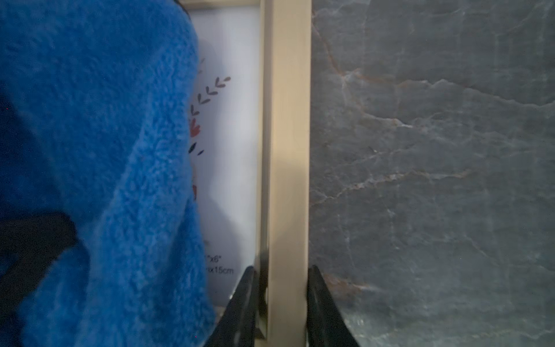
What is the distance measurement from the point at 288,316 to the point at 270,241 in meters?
0.028

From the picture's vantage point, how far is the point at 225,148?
0.102 m

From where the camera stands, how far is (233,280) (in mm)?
100

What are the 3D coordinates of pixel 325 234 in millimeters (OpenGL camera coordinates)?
(26, -31, -103)

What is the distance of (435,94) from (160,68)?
0.434 feet

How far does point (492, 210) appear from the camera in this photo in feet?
0.306

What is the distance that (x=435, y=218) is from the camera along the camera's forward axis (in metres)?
0.096

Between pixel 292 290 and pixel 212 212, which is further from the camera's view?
pixel 212 212

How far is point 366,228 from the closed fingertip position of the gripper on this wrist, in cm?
4.8

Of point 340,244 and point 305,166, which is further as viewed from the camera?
point 340,244

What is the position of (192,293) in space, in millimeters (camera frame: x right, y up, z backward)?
(-38, -52, -88)

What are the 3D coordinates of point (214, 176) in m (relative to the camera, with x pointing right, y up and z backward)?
(-0.033, -0.003, -0.102)

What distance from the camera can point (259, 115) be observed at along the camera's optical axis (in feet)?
0.327

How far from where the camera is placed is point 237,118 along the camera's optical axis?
4.00 inches

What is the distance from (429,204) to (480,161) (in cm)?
3.0

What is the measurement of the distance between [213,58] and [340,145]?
0.080 metres

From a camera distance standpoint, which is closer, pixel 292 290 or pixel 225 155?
pixel 292 290

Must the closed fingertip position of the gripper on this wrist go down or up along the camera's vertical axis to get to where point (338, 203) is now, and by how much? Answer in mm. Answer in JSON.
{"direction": "up", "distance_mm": 35}

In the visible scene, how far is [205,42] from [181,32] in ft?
0.059

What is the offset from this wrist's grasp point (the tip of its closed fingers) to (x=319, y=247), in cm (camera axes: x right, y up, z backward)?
(1.8, 1.3, -0.9)

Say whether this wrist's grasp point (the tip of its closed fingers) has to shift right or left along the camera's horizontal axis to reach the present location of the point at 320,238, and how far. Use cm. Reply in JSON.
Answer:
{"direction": "right", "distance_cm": 1.8}

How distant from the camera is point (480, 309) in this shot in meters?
0.093

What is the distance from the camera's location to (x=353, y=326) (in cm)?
10.0

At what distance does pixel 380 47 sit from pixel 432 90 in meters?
0.033

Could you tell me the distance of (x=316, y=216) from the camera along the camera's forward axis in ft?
0.341
